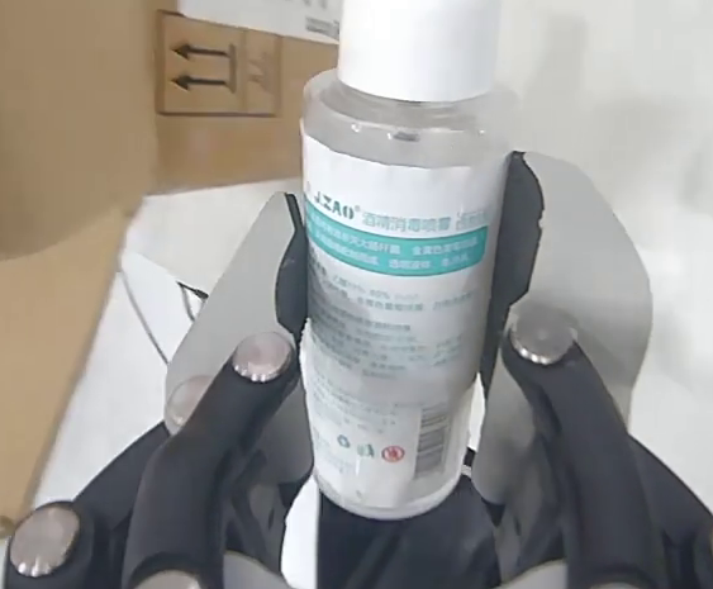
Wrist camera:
From the viewpoint of this photo, the spray bottle at pixel (414, 32) is 87 mm away.
Looking at the surface at (315, 205) and the surface at (94, 108), what sits nearer the lens is the surface at (315, 205).
The camera depth at the surface at (370, 435) is 125 mm.
